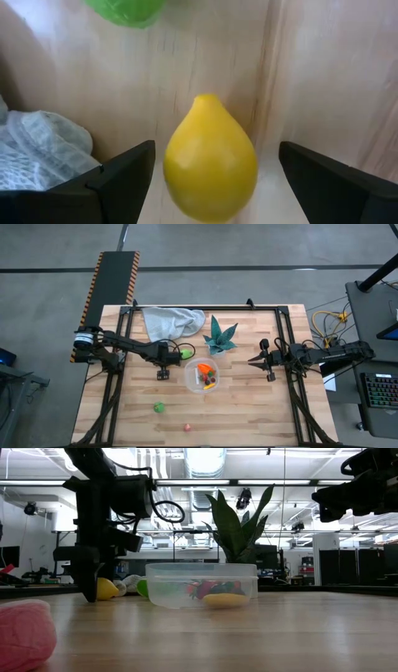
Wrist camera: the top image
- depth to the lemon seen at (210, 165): 8.8 centimetres
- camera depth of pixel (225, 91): 12.3 centimetres
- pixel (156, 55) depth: 12.6 centimetres
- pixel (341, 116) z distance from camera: 11.5 centimetres
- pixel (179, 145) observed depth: 9.4 centimetres
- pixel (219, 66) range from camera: 12.0 centimetres
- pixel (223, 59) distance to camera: 11.9 centimetres
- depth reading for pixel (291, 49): 11.1 centimetres
